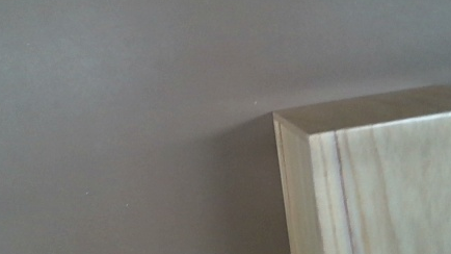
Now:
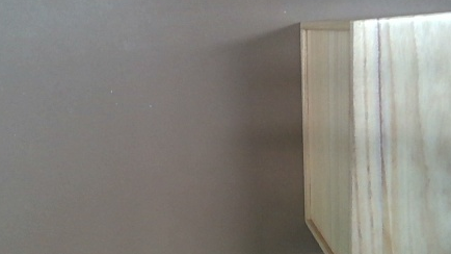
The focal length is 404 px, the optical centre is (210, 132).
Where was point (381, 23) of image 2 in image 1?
[339, 135]
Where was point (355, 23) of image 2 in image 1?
[311, 137]
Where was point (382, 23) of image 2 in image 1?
[340, 135]
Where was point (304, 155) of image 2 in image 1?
[291, 244]
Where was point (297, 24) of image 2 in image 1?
[270, 114]
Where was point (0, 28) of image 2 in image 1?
out of view
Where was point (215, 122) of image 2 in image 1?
[194, 216]
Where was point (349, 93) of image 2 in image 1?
[314, 205]
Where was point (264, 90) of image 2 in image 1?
[242, 180]
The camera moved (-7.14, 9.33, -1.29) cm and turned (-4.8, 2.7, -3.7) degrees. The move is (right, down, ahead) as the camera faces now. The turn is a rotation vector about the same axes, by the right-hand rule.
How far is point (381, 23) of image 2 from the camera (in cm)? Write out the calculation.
Same point in image 1: (339, 135)
Lens distortion: small
Corrected for the turn = (339, 135) rotated by (4.8, -2.7, 3.7) degrees = (319, 109)
Shift in y = 109 - 23 = 86 px
Pixels from centre = 109 - 132 = -23 px
Depth = (focal length × move down - pixels from centre × move ahead) / shift = (404 × 9.33 - (-23) × (-1.29)) / 86 = (3769.32 - 29.67) / 86 = 3739.65 / 86 = 43.5 cm
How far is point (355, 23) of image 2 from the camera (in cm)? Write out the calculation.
Same point in image 1: (311, 137)
Lens distortion: small
Corrected for the turn = (311, 137) rotated by (4.8, -2.7, 3.7) degrees = (292, 109)
Shift in y = 109 - 23 = 86 px
Pixels from centre = 109 - 132 = -23 px
Depth = (focal length × move down - pixels from centre × move ahead) / shift = (404 × 9.33 - (-23) × (-1.29)) / 86 = (3769.32 - 29.67) / 86 = 3739.65 / 86 = 43.5 cm
